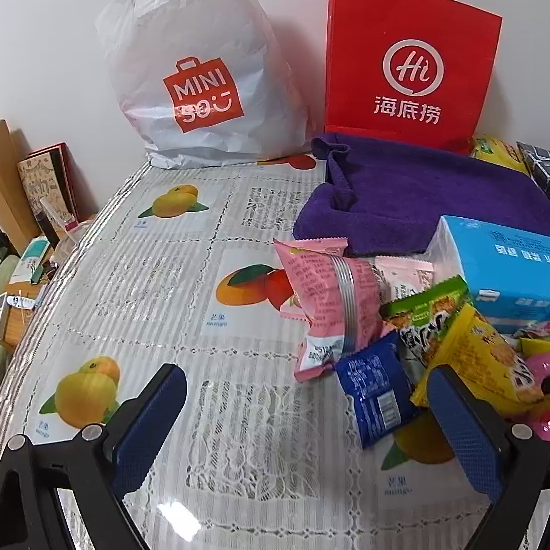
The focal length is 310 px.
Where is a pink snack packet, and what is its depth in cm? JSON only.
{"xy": [336, 289], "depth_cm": 17.9}
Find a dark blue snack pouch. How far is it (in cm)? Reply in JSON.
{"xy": [372, 375], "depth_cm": 17.6}
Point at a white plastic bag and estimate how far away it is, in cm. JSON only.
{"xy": [200, 75], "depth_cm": 29.5}
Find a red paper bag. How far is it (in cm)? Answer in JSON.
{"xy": [408, 55], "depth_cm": 30.5}
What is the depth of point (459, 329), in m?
0.176
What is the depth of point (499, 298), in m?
0.191
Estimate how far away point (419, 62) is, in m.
0.310
